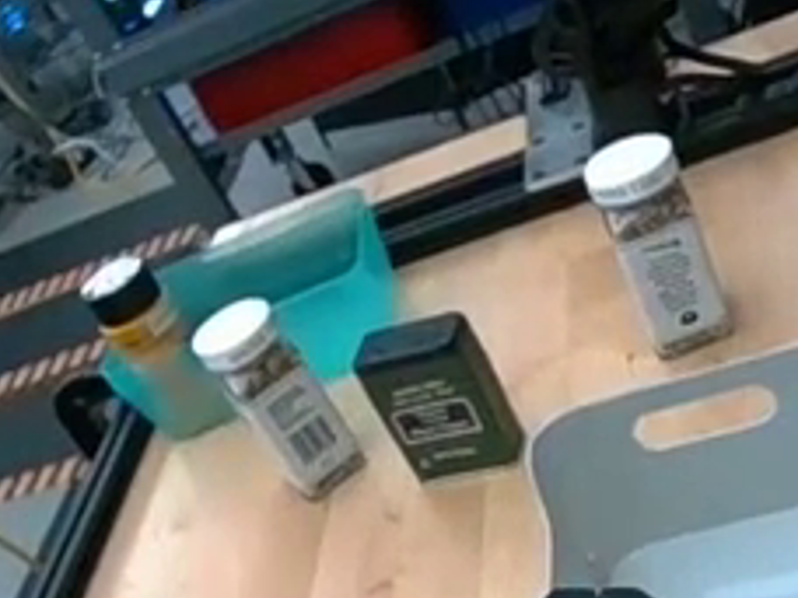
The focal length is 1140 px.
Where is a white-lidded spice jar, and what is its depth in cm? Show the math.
Location: (635, 187)
Endpoints: (619, 140), (700, 344)
Size in pixels = √((700 - 619)² + (344 - 140)²) = 219 px
True size ≈ 11.3 cm
Depth = focal length · true size / size in pixels = 1140 · 11.3 / 219 = 58.8 cm
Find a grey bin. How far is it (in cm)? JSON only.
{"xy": [761, 522], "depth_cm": 48.6}
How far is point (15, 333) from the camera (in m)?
3.300
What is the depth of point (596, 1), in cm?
66.4
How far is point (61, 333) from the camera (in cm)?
316.5
